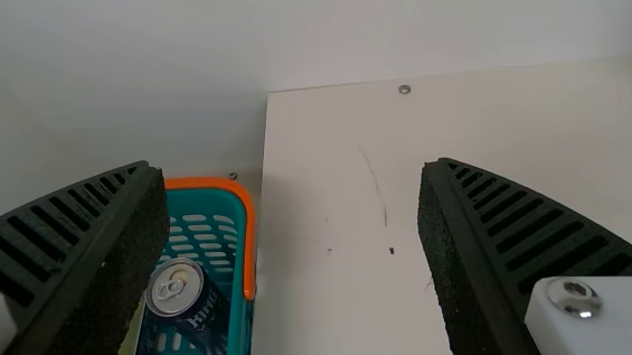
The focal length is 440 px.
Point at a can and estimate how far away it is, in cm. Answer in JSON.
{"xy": [184, 297], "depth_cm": 39.0}
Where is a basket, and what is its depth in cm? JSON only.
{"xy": [211, 213], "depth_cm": 44.9}
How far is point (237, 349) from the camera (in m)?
0.31
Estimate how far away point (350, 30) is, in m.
0.48
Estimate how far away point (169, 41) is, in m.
0.49
